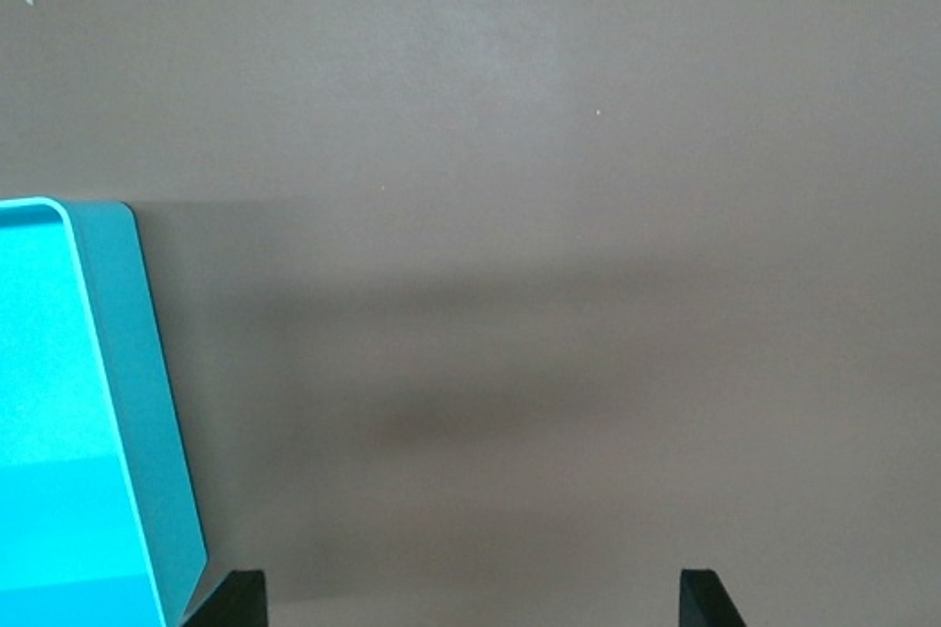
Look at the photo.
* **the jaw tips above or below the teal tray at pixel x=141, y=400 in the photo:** Below.
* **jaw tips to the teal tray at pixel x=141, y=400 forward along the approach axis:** 31.6 centimeters.
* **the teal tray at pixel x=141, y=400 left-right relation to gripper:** Left.
